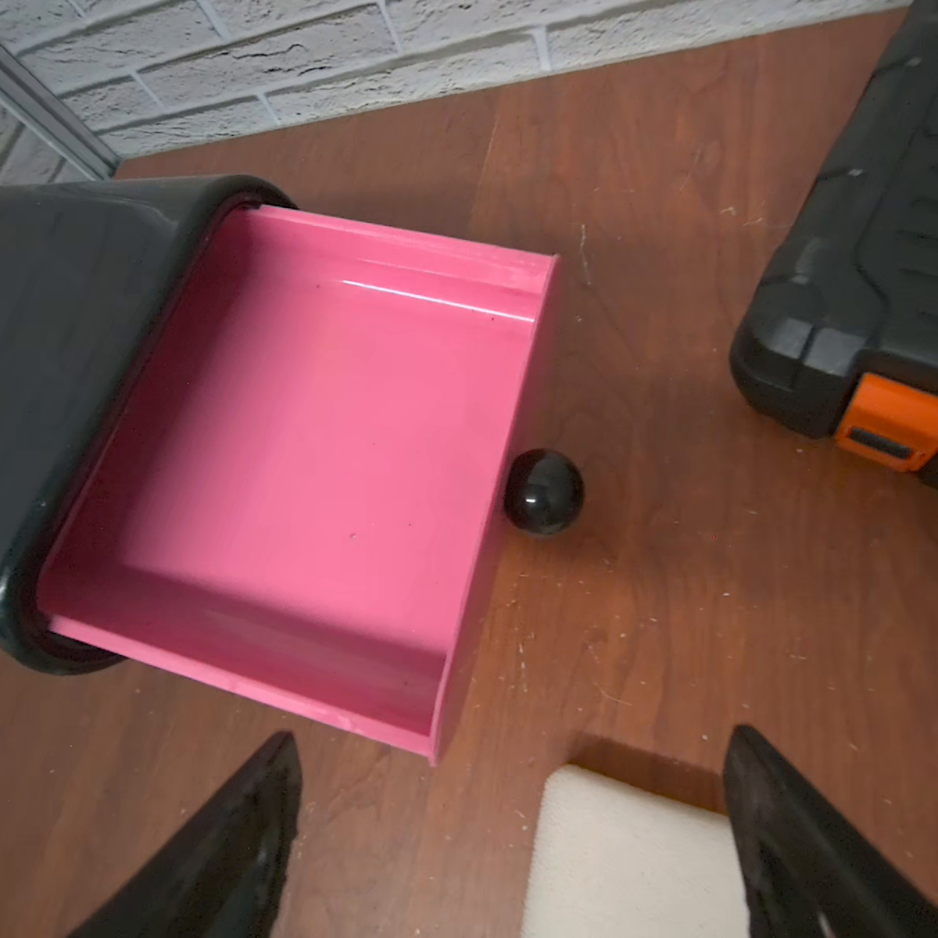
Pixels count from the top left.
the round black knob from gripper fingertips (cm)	9.6
